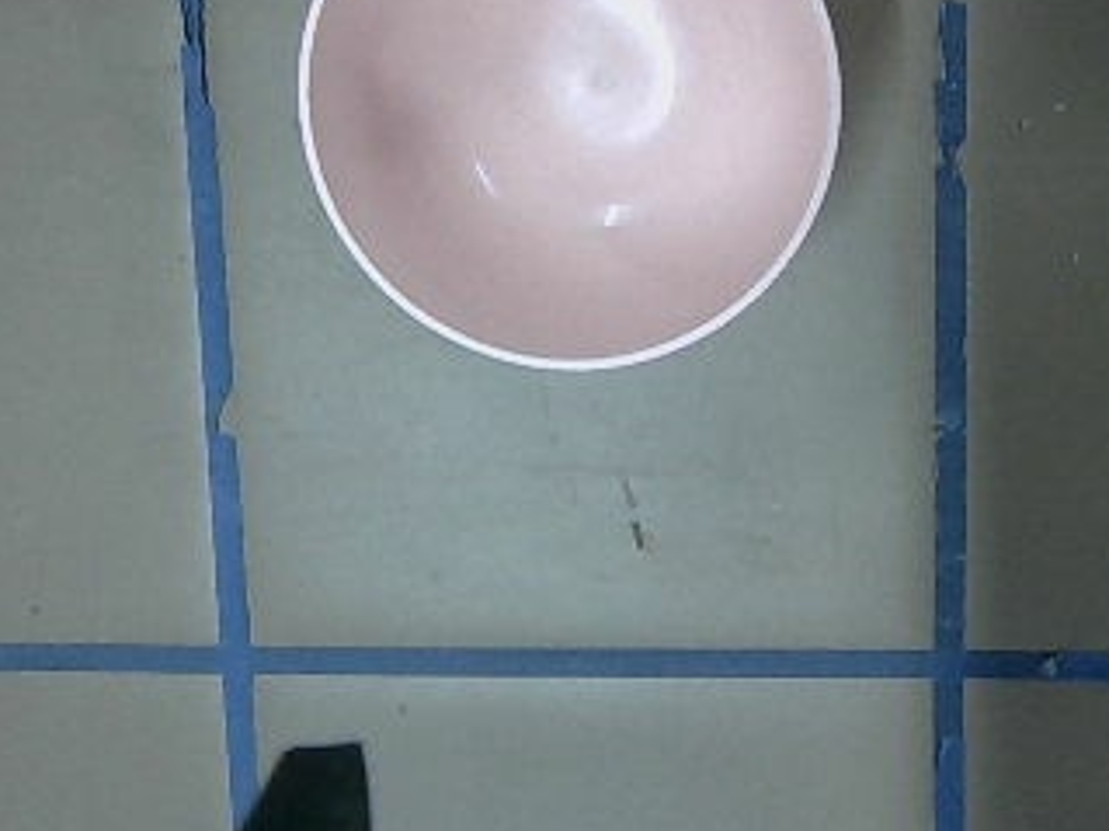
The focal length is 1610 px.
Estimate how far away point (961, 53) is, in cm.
50.0
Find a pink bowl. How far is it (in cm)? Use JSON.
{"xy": [571, 60], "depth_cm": 49.9}
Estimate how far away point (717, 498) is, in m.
0.528
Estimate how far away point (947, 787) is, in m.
0.539
